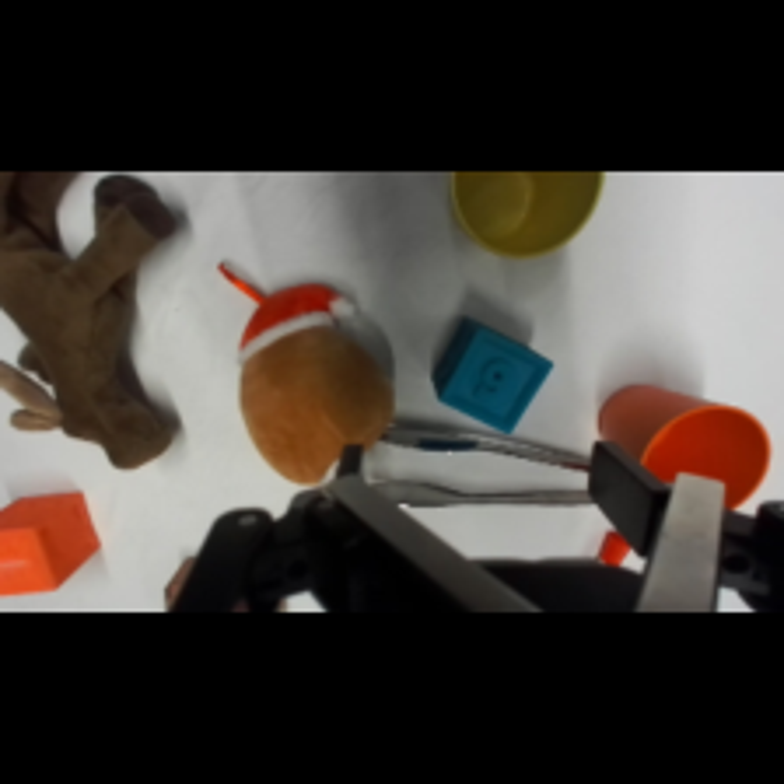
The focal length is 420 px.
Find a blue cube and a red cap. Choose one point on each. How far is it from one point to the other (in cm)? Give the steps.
Blue cube: at (491, 372), depth ≈ 27.3 cm
Red cap: at (292, 306), depth ≈ 27.6 cm
Gap in the image plane ≈ 13.6 cm
Depth gap = 27.6 - 27.3 = 0.3 cm
Total distance = √(gap in the image plane² + depth gap²) = √(13.6² + 0.3²) = 13.6 cm
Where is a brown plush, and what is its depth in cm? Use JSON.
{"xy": [89, 316], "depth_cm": 26.7}
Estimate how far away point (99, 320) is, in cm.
27.4
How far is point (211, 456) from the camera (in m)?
0.34
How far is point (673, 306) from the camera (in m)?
0.31
